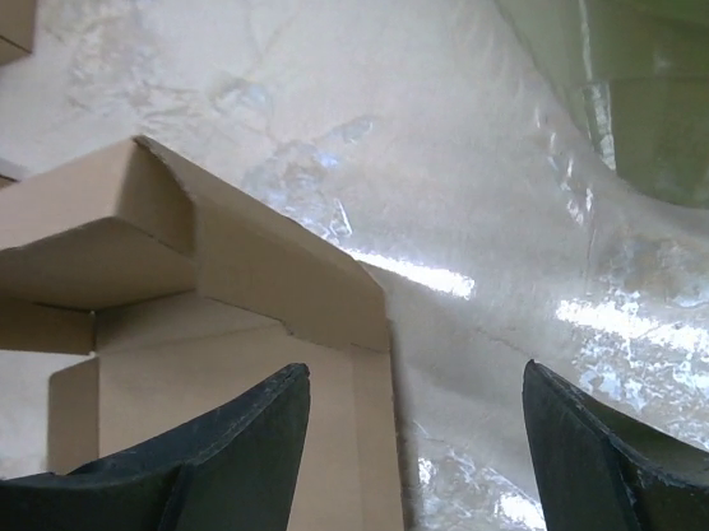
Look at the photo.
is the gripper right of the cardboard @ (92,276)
Yes

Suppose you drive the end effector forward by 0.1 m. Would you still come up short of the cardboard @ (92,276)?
No

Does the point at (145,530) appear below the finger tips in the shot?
Yes

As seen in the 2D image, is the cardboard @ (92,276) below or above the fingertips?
Above

